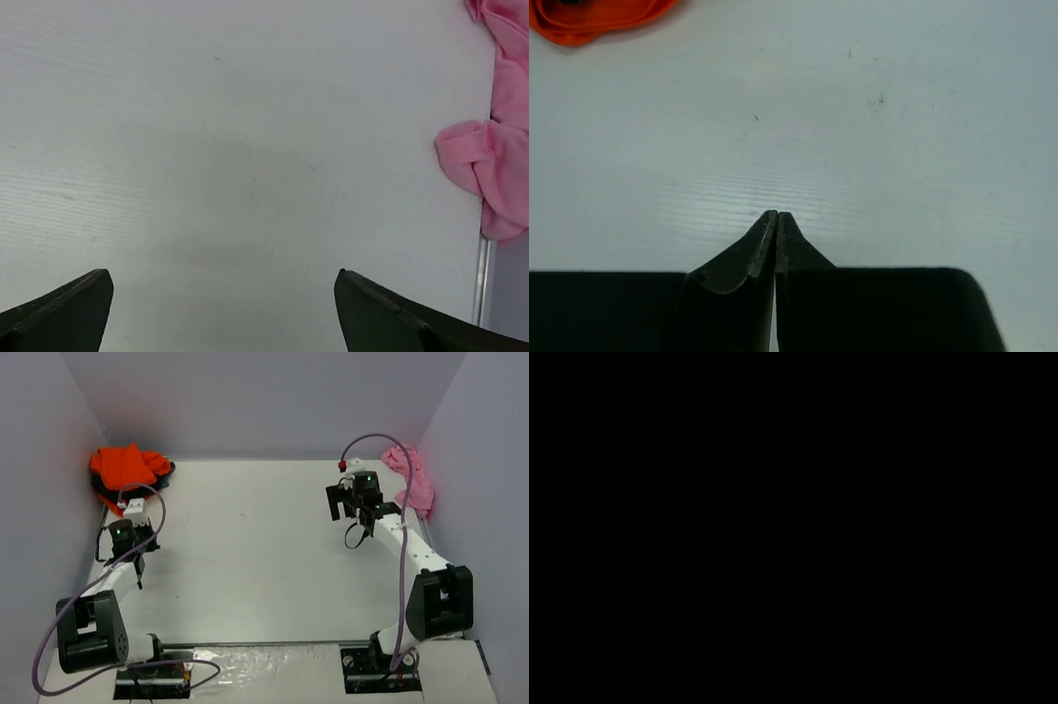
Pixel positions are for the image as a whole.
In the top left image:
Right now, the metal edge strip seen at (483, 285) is 0.331 m from the gripper tips.
